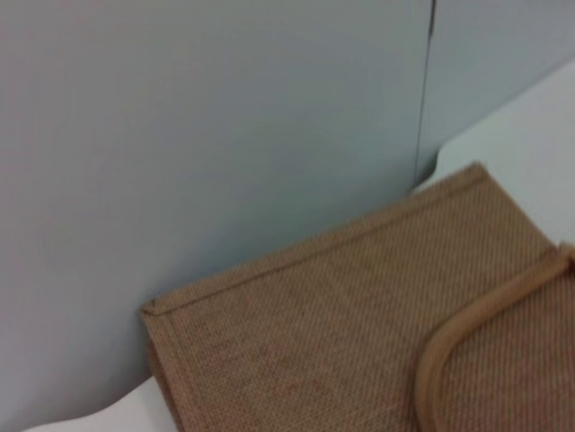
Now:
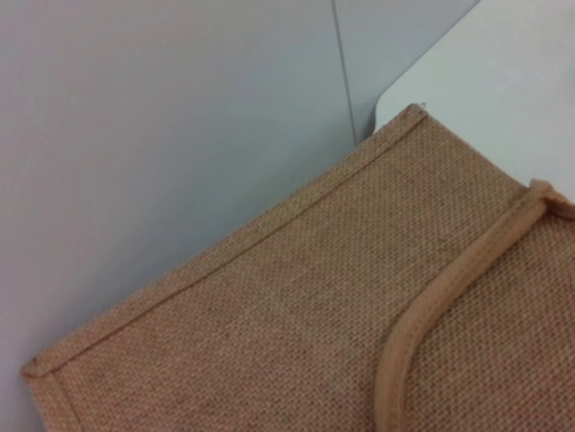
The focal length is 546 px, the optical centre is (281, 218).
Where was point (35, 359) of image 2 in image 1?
[153, 301]
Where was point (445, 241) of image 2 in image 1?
[485, 275]
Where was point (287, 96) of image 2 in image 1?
[371, 134]
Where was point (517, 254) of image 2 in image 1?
[539, 296]
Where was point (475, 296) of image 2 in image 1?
[502, 321]
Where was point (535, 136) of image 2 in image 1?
[570, 206]
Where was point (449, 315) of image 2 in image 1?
[479, 331]
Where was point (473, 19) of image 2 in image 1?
[534, 95]
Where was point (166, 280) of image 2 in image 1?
[259, 262]
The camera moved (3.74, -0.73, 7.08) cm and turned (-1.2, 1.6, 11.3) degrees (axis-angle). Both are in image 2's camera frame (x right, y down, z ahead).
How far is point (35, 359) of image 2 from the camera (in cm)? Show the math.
Match in image 1: (153, 301)
Lens distortion: small
Corrected for the turn = (153, 301) rotated by (1.2, -1.6, -11.3) degrees = (155, 315)
Parallax in x = 155 − 35 = 120 px
Pixels from centre = 155 − 281 = -126 px
Depth = (focal length × move right − pixels from centre × move ahead) / parallax = (546 × 3.74 − (-126) × 7.08) / 120 = (2042.04 − (-892.08)) / 120 = 2934.12 / 120 = 24.5 cm
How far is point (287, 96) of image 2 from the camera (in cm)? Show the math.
Match in image 1: (371, 134)
Lens distortion: small
Corrected for the turn = (371, 134) rotated by (1.2, -1.6, -11.3) degrees = (337, 108)
Parallax in x = 337 − 287 = 50 px
Pixels from centre = 337 − 281 = 56 px
Depth = (focal length × move right − pixels from centre × move ahead) / parallax = (546 × 3.74 − 56 × 7.08) / 50 = (2042.04 − 396.48) / 50 = 1645.56 / 50 = 32.9 cm
